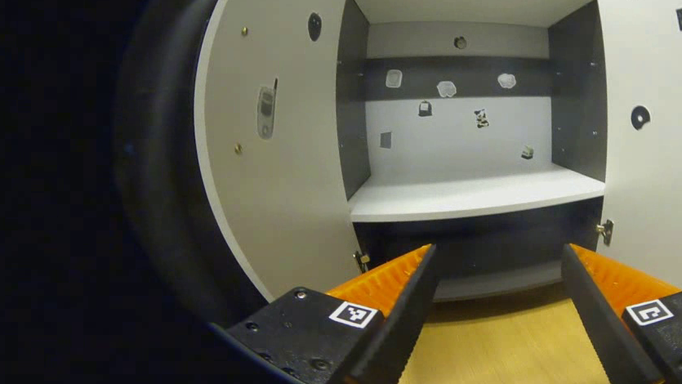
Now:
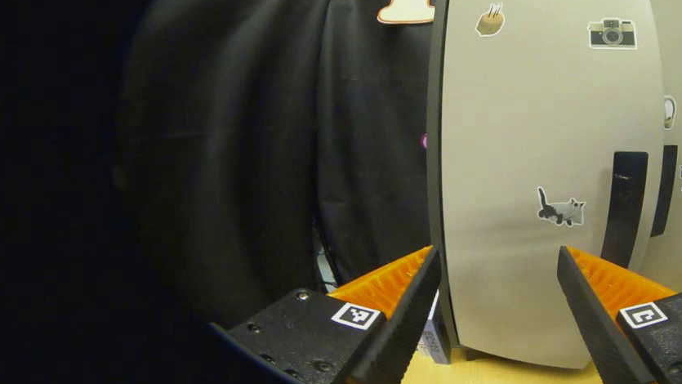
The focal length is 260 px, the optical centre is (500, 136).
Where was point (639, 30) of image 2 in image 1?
moved
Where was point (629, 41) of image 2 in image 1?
moved
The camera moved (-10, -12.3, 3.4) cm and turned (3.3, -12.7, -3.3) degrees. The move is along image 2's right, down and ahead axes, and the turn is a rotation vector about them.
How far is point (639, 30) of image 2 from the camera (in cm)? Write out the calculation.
Match in image 1: it moved, so can't triangulate
Estimated depth ~ 22.7 cm
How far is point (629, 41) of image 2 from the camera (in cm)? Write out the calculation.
Match in image 1: it moved, so can't triangulate
Estimated depth ~ 23.2 cm
